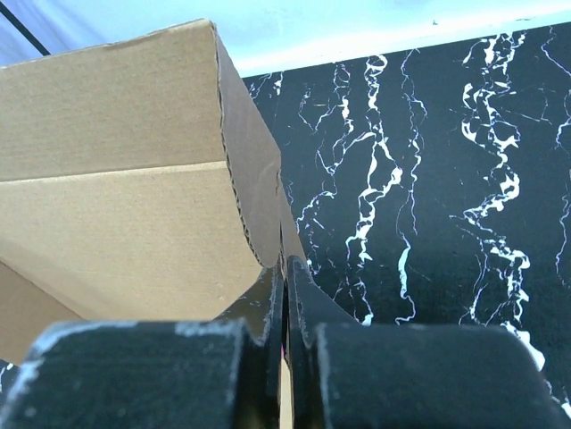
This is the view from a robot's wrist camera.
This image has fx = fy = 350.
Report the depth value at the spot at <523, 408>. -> approx. 29 millimetres
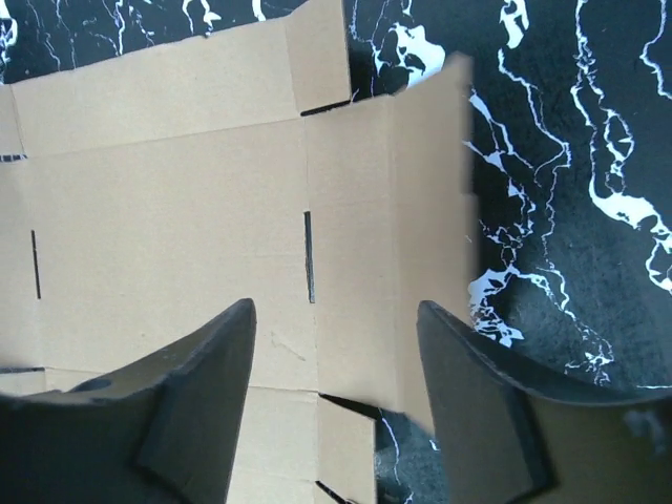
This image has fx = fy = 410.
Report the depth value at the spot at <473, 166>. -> approx. 232 millimetres
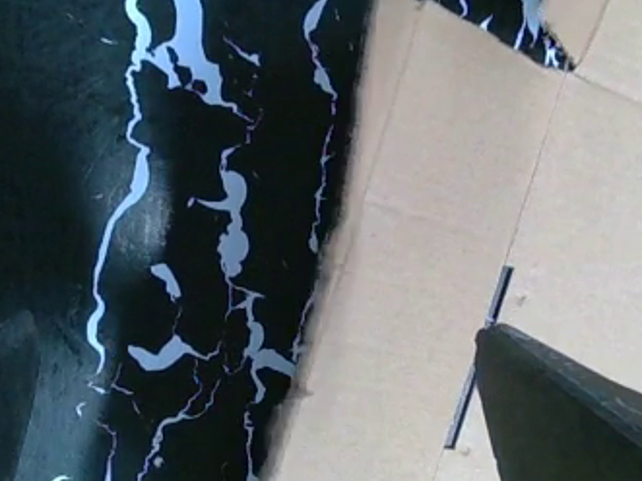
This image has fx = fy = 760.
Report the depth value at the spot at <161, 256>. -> approx. 197 millimetres
